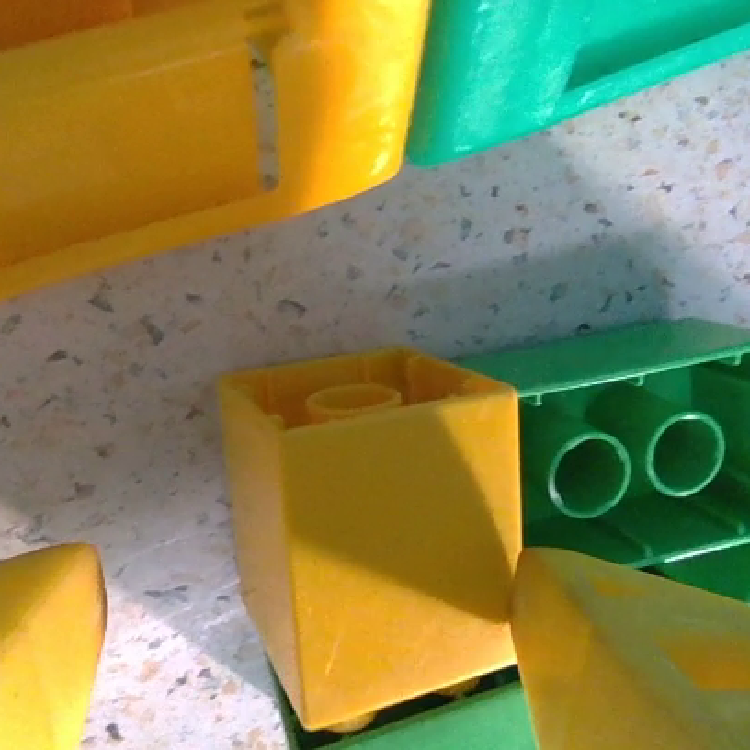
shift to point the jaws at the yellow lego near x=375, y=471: 8 mm right, 18 mm up.
